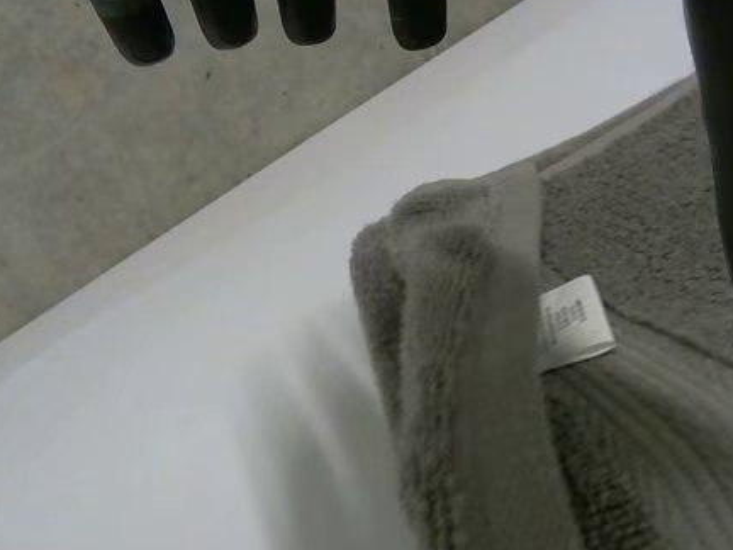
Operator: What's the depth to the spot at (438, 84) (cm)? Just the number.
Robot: 59.2
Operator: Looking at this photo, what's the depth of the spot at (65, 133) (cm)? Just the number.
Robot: 59.5
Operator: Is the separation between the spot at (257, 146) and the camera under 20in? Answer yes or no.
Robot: No
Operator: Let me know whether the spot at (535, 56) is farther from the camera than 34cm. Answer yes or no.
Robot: Yes
